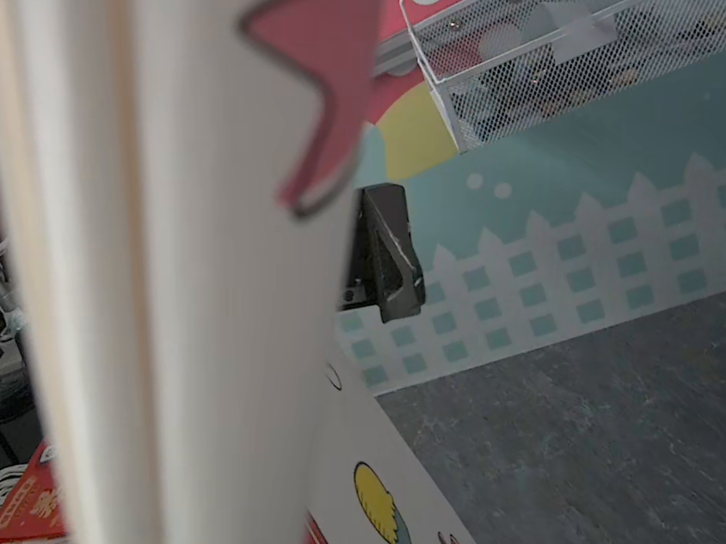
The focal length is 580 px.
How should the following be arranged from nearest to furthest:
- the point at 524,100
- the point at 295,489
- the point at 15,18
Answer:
the point at 15,18, the point at 295,489, the point at 524,100

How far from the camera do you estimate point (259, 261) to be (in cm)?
5.9

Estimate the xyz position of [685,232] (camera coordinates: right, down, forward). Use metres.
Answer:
(0.384, -0.053, 0.868)

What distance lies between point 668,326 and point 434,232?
28.1cm

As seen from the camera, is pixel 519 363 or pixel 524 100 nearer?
pixel 524 100

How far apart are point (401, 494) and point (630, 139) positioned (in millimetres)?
730

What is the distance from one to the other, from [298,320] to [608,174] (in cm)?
82.4

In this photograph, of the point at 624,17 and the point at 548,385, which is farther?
the point at 548,385

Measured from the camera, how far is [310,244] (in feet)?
0.205

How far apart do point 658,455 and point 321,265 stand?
71.7 centimetres

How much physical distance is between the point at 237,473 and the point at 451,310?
0.856m

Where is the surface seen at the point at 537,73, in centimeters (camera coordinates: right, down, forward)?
(15.7, -18.0, 60.5)

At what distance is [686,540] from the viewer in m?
0.632

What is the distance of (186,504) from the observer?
0.059 metres

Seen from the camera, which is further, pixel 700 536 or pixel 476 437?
pixel 476 437

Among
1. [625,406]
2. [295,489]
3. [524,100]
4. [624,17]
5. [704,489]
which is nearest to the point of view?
[295,489]

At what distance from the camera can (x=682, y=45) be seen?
1.983 feet

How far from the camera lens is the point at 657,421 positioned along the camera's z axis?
734 mm

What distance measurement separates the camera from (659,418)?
2.412 ft

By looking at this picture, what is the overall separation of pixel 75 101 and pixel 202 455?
0.035 meters

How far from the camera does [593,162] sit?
813mm

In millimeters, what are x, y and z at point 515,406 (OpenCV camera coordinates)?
(170, 149, 804)

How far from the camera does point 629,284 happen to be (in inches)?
35.52
